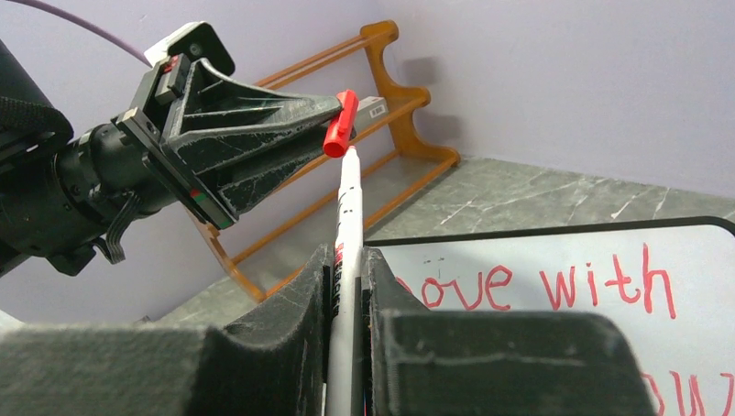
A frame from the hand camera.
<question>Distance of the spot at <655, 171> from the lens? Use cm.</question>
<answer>58 centimetres.</answer>
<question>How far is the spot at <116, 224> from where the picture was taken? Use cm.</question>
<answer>22 centimetres.</answer>
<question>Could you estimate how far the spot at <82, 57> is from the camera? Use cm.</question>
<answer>59 centimetres.</answer>
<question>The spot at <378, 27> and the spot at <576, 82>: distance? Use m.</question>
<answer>0.39 metres.</answer>
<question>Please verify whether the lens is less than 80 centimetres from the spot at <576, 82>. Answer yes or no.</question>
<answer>Yes.</answer>
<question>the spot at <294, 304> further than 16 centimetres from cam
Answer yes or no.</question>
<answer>No.</answer>
